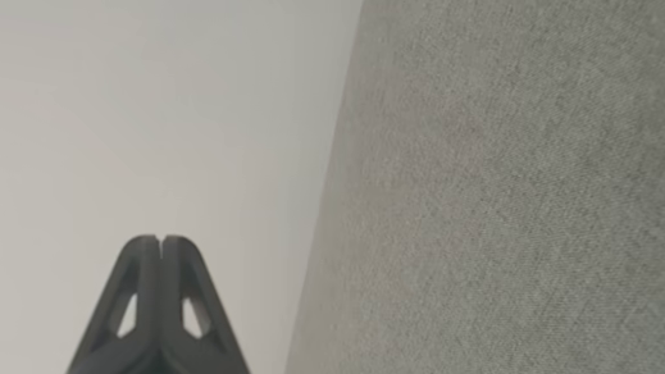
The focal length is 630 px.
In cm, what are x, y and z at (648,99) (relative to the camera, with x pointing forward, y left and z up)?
(18.2, -7.6, 2.2)

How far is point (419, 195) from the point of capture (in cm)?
30.6

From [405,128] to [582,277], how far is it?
134 mm

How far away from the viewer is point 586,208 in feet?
0.670

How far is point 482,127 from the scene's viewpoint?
0.256 meters

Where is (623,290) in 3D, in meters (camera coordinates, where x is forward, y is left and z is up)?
(0.194, -0.074, -0.027)

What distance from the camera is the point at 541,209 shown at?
224 millimetres

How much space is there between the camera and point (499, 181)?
24.5 centimetres

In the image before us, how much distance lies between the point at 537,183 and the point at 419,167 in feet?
0.281

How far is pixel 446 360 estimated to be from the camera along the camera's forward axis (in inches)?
11.11

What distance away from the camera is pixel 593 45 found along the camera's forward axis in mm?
200

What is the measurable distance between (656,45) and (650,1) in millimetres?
11

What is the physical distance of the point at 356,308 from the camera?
39.0 cm

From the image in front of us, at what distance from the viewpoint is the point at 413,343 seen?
313 mm

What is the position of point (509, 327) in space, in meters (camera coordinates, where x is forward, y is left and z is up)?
(0.241, -0.057, -0.047)
